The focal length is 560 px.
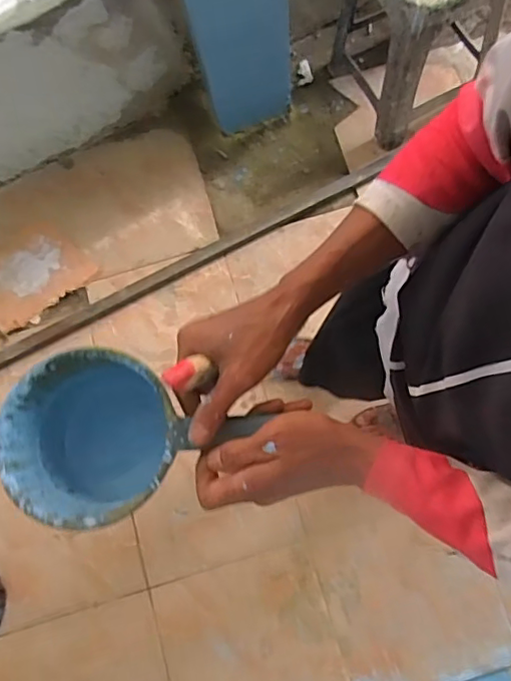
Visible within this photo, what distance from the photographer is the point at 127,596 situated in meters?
1.383

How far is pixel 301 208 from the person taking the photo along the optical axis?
5.007 feet

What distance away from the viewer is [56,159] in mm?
1613

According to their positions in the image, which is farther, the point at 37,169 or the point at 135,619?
the point at 37,169

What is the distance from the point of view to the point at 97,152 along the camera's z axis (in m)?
1.626

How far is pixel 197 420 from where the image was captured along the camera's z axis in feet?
1.438

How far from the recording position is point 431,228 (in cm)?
46.3

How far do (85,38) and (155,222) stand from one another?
0.485 m

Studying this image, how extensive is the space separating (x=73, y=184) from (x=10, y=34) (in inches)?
18.16

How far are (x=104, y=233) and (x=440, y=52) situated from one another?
112.0 centimetres

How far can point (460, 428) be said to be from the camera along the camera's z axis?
42.7 centimetres

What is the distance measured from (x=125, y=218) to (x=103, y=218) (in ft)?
0.202

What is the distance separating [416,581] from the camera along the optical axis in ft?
4.196

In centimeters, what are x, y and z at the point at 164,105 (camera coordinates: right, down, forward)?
(-25.9, -68.7, 162.7)

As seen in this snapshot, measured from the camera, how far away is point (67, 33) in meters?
1.285

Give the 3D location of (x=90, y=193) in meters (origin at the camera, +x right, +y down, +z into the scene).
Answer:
(-0.470, -0.428, 1.637)

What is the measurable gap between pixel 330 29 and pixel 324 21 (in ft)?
0.137

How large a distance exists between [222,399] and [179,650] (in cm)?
117.5

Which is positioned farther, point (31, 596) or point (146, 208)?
point (146, 208)

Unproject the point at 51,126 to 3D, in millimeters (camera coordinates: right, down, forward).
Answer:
(-533, -568, 1497)

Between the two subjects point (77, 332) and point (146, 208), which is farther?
point (146, 208)
